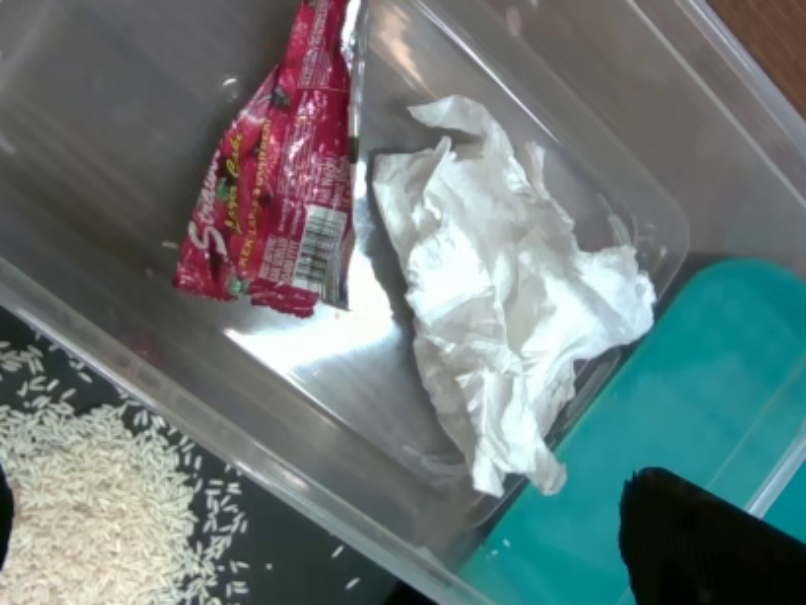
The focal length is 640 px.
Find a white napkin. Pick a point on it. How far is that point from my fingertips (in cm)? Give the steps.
Where the fingertips would meet: at (317, 493), depth ≈ 9.5 cm
White napkin: at (529, 304), depth ≈ 25.5 cm
Forward = object depth - fingertip depth = 25.5 - 9.5 = 16.0 cm
Right of the fingertips ≈ 8.3 cm
Down from the fingertips ≈ -1.9 cm
Distance = √(forward² + right² + down²) = √(16.0² + 8.3² + (-1.9)²) = 18.1 cm
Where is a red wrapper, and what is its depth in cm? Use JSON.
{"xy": [267, 247], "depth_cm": 25.2}
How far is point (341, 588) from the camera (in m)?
0.297
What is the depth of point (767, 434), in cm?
21.9
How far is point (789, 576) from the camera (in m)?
0.064
